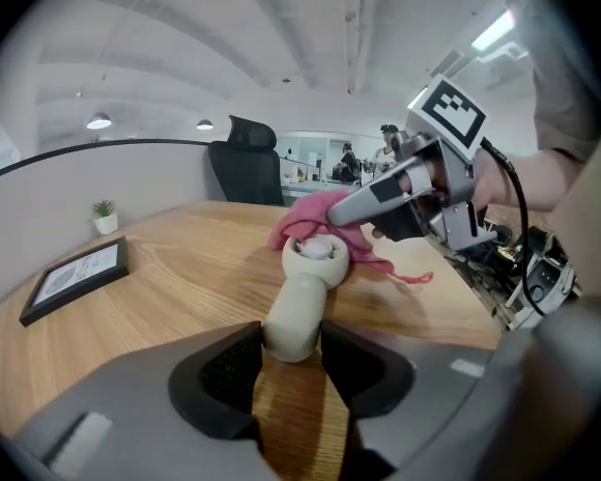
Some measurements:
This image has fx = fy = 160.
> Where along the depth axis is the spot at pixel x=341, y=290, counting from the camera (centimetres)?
17.2
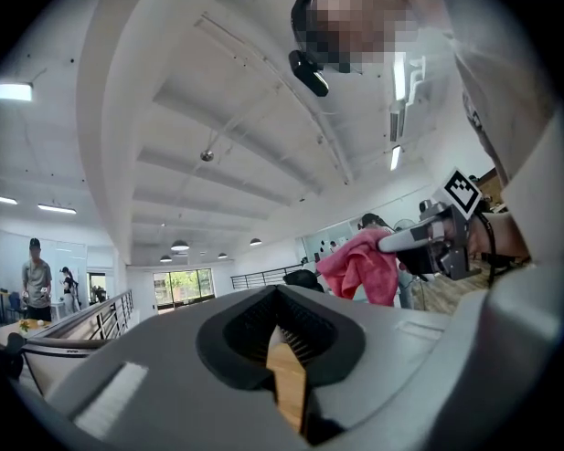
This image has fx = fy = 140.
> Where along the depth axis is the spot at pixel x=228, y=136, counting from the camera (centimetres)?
212.6
